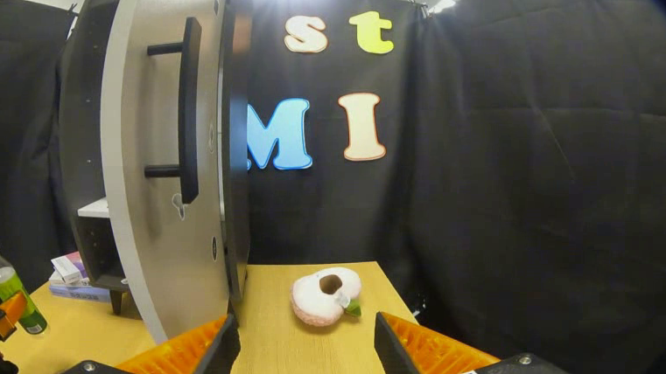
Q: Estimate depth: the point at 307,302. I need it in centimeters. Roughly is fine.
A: 52 centimeters
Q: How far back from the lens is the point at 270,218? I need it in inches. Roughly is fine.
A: 38 inches
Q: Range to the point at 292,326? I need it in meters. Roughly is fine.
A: 0.53 meters
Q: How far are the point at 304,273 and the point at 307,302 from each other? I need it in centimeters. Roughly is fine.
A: 23 centimeters
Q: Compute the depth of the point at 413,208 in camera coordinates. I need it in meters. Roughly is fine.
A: 0.97 meters
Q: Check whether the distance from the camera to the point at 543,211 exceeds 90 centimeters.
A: nope
